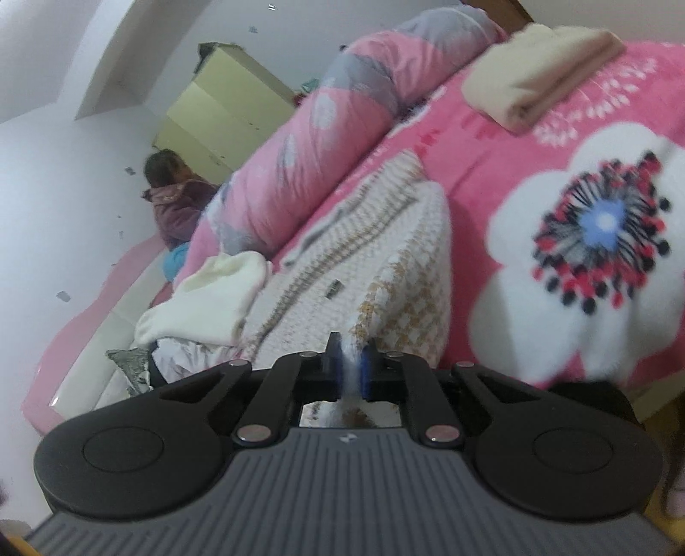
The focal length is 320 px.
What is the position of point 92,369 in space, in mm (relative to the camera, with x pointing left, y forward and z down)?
(1181, 1101, 489)

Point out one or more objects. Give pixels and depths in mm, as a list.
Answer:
- loose cream cloth (213, 294): 819 mm
- folded cream towel (539, 81): 292 mm
- bed (505, 180): 310 mm

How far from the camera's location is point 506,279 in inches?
8.78

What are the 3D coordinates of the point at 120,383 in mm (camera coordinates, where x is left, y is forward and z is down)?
(1037, 1143, 546)

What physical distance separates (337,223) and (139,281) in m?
1.621

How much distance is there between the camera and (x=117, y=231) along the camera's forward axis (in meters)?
1.746

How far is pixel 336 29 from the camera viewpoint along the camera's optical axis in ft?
7.399

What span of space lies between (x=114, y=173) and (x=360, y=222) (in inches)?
95.99

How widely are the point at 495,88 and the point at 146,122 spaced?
3355 millimetres

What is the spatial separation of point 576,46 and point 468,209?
28.2 centimetres

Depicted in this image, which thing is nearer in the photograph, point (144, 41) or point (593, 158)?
point (593, 158)

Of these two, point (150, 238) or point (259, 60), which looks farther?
point (259, 60)

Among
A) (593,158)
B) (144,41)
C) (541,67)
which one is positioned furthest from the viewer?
(144,41)

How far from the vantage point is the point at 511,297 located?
0.688ft

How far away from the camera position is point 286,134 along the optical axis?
0.917 metres

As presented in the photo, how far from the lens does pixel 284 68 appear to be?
2.479m

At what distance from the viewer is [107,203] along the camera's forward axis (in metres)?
1.793

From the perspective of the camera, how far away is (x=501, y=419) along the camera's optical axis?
58 mm
